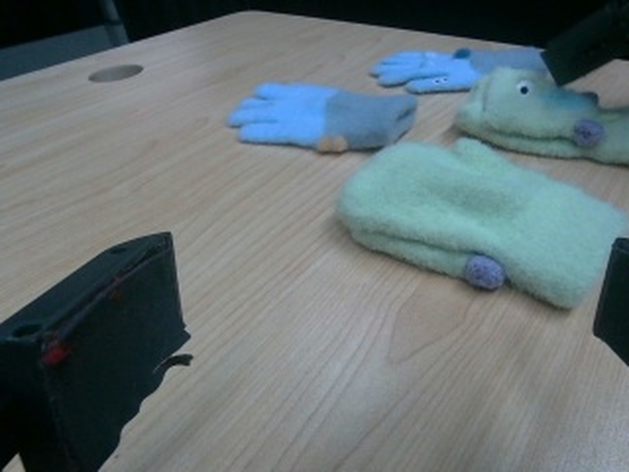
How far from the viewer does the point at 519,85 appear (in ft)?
0.804

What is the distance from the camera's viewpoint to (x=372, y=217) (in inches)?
7.03

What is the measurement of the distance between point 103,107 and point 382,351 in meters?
0.321

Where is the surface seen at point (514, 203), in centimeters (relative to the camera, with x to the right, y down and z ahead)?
(8.3, -1.4, 17.2)

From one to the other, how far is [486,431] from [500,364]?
25mm

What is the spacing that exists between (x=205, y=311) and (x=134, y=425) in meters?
0.047

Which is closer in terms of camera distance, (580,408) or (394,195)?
(580,408)

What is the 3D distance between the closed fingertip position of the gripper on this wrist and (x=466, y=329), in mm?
61

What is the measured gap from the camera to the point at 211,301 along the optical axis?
6.95 inches

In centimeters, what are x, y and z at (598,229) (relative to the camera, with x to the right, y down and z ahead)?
(11.3, -0.3, 16.1)

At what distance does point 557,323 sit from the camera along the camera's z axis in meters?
0.150

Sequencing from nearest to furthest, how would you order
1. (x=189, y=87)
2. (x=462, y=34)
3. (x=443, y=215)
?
(x=443, y=215) < (x=189, y=87) < (x=462, y=34)

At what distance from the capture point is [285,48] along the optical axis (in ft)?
1.469

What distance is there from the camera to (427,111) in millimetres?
299

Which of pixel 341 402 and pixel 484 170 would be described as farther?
pixel 484 170

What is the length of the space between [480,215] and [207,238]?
12.6cm

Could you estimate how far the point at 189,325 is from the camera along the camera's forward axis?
16.7cm

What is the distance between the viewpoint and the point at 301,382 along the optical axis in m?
0.143

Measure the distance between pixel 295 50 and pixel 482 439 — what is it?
16.05 inches

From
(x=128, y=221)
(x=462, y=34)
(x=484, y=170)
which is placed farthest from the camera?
(x=462, y=34)

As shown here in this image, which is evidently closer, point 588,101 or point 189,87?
point 588,101

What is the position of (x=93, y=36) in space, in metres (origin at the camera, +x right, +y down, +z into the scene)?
(-0.786, -0.713, 1.581)

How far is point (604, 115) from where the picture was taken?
0.229 meters

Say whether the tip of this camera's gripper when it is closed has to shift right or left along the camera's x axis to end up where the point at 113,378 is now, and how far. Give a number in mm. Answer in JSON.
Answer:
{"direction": "left", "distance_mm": 51}

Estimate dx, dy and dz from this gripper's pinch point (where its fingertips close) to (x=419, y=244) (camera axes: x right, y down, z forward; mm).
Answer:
(25, -4, 63)

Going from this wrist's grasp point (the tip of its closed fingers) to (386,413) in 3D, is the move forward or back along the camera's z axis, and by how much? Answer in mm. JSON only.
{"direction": "forward", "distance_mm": 19}

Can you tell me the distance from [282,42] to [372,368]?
0.415 meters
